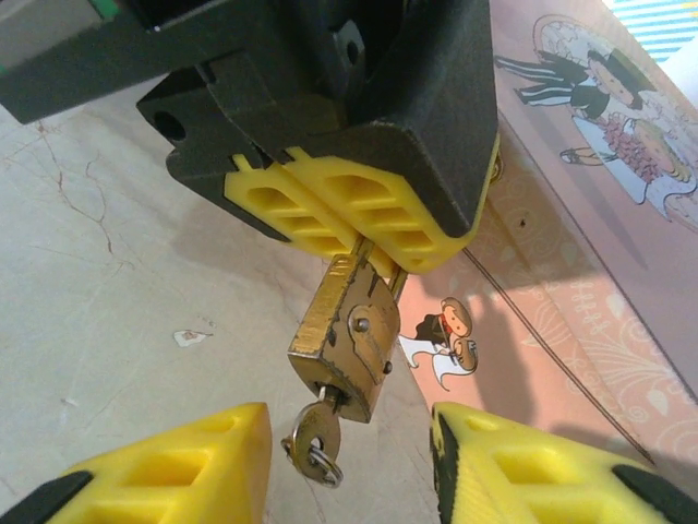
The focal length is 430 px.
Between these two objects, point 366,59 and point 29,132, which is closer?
point 366,59

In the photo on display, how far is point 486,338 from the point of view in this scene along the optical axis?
14.0 cm

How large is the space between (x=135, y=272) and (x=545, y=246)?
0.12m

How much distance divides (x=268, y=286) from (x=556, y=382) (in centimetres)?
9.9

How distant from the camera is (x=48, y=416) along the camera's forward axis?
110 millimetres

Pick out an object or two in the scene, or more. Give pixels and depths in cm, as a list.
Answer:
- brass padlock (349, 341): 9.1 cm
- small key (317, 429): 8.7 cm

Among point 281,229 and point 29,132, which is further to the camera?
point 29,132

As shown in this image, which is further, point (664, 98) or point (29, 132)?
point (664, 98)

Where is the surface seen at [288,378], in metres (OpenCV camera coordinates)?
(-0.019, 0.038, 0.144)

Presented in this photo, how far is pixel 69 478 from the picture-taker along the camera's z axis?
0.206 ft

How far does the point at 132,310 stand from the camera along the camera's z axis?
131mm

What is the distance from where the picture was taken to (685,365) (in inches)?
4.23

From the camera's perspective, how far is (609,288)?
11.1 centimetres

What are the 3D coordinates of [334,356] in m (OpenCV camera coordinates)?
(-0.002, 0.019, 0.087)

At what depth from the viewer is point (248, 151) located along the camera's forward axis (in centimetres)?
7.4

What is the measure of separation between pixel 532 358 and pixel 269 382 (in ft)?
0.27

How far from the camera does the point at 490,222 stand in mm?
130

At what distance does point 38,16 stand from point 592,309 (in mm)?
132
